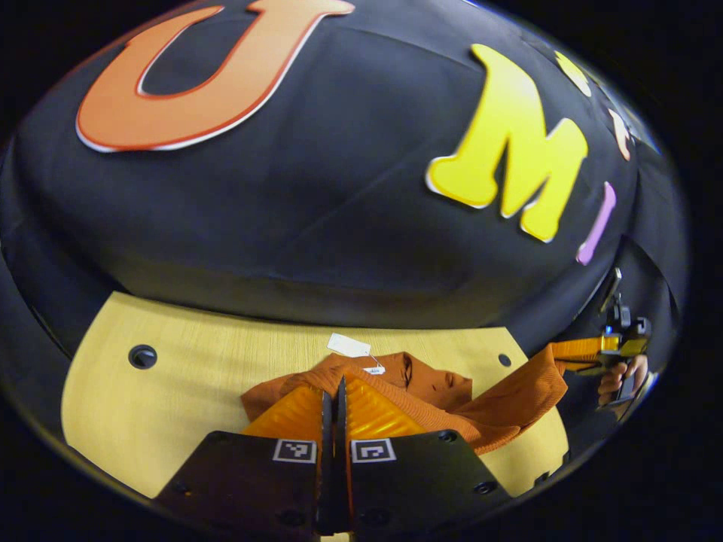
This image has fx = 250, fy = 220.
Depth estimate for the spot at (214, 172), please.
Answer: Approx. 5.4 in
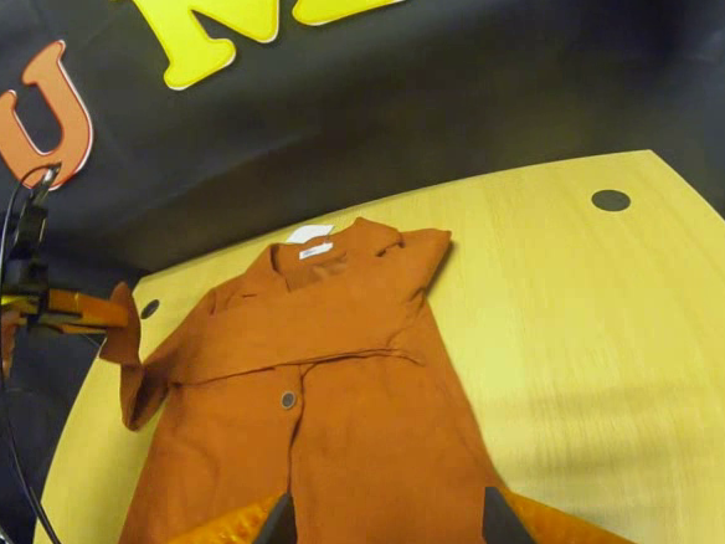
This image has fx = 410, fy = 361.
Depth estimate for the spot at (454, 420), please.
Answer: Approx. 12.6 in
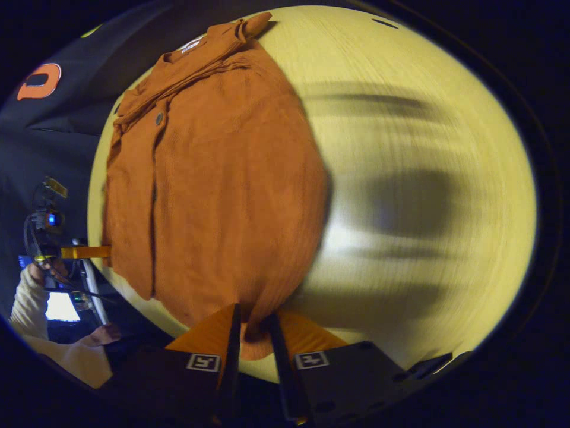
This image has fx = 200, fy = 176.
Depth estimate for the spot at (230, 322), please.
Answer: Approx. 3.9 in
